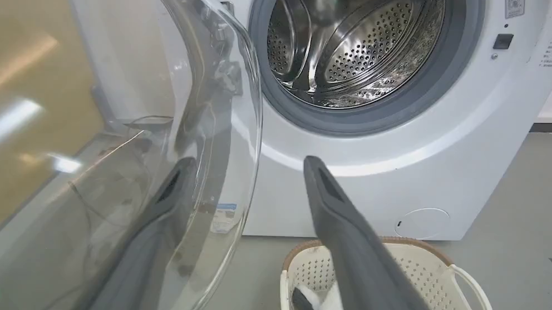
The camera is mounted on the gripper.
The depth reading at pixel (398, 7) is 28.1 inches.
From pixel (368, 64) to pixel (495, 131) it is 16.2 inches.
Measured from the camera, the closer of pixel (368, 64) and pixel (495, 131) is pixel (495, 131).
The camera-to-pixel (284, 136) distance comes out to 20.4 inches.
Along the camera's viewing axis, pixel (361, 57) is 31.6 inches out.
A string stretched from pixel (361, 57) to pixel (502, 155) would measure 17.3 inches.
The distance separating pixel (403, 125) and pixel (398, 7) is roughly 16.0 inches.
